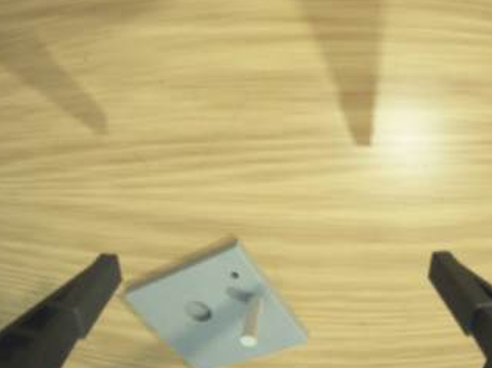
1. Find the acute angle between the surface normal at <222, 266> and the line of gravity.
approximately 1 degree
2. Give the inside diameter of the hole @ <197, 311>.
approximately 1.6 cm
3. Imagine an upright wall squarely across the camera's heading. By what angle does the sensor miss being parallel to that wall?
approximately 63 degrees
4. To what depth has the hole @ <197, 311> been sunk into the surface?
approximately 0.5 cm
